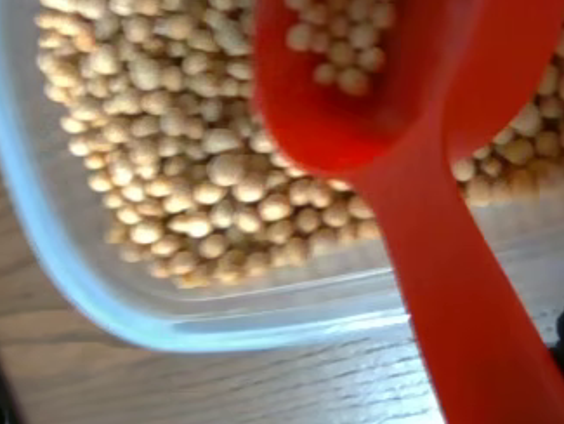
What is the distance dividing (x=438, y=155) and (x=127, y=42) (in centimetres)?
8.3

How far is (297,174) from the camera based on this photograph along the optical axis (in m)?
0.129

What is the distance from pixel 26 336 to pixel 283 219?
175 millimetres

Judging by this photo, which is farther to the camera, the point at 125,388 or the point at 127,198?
the point at 125,388

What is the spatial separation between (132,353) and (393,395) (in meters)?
0.105

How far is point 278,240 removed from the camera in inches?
5.17

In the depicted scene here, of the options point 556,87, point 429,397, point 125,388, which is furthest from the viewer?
point 125,388

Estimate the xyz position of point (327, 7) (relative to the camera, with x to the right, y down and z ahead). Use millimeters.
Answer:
(10, -43, 119)

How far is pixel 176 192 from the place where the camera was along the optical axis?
0.452 feet

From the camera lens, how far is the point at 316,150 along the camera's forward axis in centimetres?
11.3

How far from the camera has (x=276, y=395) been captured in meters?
0.209

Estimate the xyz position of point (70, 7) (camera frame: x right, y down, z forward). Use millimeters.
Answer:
(-53, -51, 135)

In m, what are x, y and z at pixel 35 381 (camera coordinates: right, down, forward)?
(-0.113, 0.078, 0.256)

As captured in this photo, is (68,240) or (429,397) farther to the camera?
(429,397)

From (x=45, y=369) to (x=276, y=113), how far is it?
194 millimetres

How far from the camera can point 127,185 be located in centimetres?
14.2

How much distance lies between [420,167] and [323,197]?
0.036 meters

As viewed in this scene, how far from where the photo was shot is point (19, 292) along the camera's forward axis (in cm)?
24.7

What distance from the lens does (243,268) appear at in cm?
13.3

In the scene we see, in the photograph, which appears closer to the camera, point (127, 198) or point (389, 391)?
point (127, 198)

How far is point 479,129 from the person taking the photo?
100 mm

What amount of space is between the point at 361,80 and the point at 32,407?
9.01 inches

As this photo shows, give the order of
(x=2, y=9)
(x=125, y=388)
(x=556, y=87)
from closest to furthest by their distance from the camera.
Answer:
(x=556, y=87)
(x=2, y=9)
(x=125, y=388)
